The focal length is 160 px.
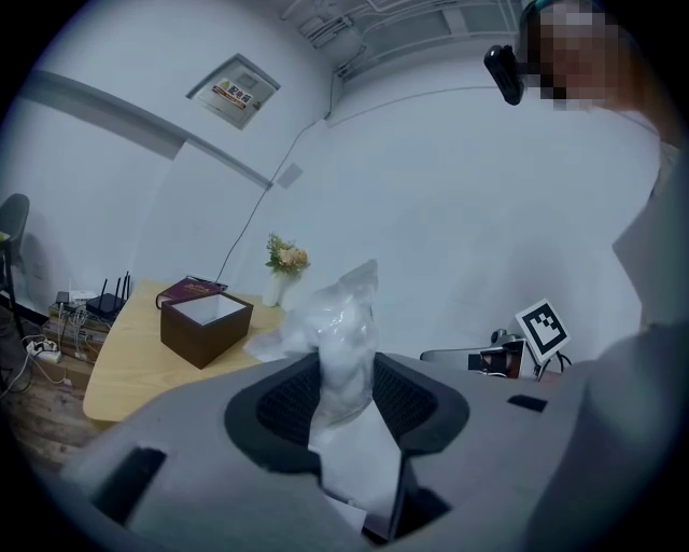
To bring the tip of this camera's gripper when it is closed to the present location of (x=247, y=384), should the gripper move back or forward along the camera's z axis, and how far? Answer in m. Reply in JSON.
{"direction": "back", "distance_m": 0.056}

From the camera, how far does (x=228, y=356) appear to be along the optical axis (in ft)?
1.011

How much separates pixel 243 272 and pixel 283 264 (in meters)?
0.587

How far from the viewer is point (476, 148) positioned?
394 mm

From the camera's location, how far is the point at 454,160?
0.439m

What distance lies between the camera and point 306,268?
2.373ft

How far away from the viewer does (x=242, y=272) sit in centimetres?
105.9

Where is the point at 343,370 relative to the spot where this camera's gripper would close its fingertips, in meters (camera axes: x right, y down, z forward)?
(-0.009, 0.001, -0.024)

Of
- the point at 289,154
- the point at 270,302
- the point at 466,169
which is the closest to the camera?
the point at 466,169

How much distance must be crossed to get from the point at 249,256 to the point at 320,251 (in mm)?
694

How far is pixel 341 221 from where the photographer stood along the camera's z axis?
66.9 cm

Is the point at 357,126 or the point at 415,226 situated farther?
the point at 357,126

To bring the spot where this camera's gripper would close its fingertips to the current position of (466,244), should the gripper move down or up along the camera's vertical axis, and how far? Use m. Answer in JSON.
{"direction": "up", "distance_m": 0.138}

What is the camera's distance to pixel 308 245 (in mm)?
758

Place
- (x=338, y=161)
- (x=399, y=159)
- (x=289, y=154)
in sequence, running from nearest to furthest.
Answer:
(x=399, y=159), (x=338, y=161), (x=289, y=154)

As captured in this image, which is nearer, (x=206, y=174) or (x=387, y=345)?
(x=387, y=345)

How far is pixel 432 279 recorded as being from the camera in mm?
412

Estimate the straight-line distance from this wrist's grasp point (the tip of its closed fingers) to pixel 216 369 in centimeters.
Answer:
33.4

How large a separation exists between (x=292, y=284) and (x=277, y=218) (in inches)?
21.94

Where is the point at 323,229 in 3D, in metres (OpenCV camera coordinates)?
(-0.098, -0.213, 0.724)

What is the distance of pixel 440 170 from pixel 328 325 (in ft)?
2.108

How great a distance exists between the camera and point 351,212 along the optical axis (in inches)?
25.64

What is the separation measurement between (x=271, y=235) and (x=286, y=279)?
235 mm

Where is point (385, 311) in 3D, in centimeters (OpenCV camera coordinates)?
(12.2, 10.6, 47.0)

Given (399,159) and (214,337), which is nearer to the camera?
(214,337)

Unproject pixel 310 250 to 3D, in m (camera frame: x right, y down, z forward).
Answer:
(-0.159, -0.115, 0.738)

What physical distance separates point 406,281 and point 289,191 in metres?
1.049
